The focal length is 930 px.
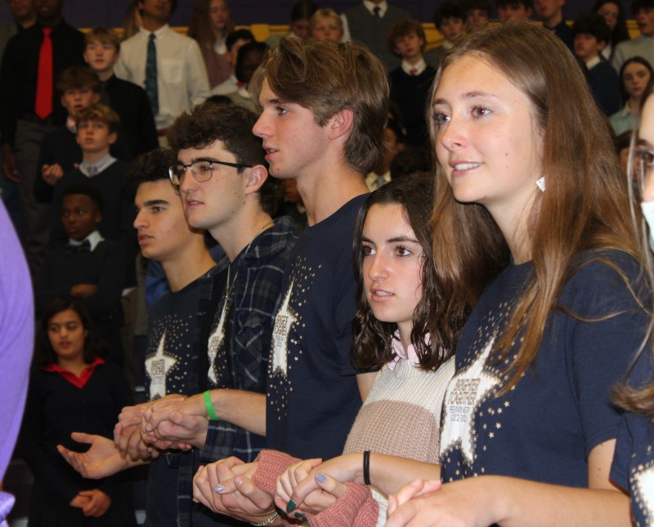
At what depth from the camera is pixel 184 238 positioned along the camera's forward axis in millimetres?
3893

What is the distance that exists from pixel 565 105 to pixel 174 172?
199cm

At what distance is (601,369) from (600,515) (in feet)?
0.78

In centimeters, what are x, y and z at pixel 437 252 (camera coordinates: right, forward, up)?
(26, 216, 3)

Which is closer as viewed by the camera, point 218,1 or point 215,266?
point 215,266

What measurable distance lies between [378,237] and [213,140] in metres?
1.27

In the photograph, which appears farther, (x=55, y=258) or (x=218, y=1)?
(x=218, y=1)

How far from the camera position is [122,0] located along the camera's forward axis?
10.0m

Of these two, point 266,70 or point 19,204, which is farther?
point 19,204

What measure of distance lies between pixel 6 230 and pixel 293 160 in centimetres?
141

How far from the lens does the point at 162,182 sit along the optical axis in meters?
4.04

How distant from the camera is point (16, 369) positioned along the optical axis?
1.44m

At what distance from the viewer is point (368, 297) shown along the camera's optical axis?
93.7 inches

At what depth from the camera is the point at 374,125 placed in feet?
9.23

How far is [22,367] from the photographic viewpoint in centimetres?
145

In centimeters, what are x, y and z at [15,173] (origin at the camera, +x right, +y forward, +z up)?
(-235, 701, 68)

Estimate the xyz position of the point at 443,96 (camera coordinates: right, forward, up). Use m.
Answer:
(0.25, 1.96, 0.35)

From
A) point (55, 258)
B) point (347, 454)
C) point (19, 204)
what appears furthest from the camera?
point (19, 204)

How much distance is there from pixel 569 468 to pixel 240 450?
158 centimetres

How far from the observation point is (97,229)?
5.90m

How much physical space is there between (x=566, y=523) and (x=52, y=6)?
255 inches

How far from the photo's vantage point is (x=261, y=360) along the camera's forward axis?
10.0 ft

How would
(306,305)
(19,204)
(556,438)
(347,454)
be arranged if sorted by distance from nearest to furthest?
1. (556,438)
2. (347,454)
3. (306,305)
4. (19,204)
